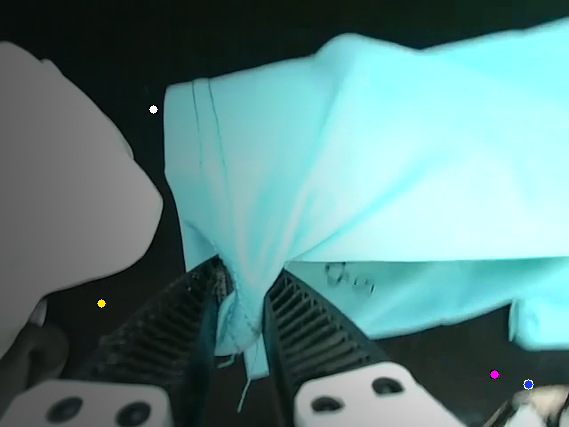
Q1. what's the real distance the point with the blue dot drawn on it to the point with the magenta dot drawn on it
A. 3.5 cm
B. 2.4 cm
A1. B

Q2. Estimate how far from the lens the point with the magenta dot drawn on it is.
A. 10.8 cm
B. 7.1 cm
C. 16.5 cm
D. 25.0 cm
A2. D

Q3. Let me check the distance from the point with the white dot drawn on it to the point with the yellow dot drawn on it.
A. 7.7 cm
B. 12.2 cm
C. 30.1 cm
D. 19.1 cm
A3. B

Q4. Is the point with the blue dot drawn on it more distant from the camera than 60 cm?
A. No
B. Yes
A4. A

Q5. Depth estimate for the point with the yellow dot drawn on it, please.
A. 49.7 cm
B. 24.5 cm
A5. B

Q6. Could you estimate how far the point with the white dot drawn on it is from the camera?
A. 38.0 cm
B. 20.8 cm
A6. B

